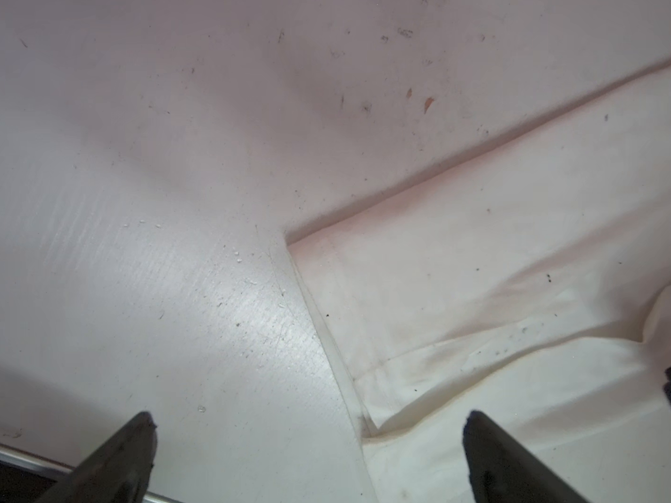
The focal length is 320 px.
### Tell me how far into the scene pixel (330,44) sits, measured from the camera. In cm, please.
15.8 cm

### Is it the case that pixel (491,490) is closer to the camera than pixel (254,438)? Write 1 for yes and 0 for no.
1

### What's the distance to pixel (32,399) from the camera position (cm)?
17.2 cm

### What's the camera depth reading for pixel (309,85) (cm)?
16.1 cm

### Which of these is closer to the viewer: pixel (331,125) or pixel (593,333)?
pixel (331,125)

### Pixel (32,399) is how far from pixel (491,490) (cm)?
23.7 cm

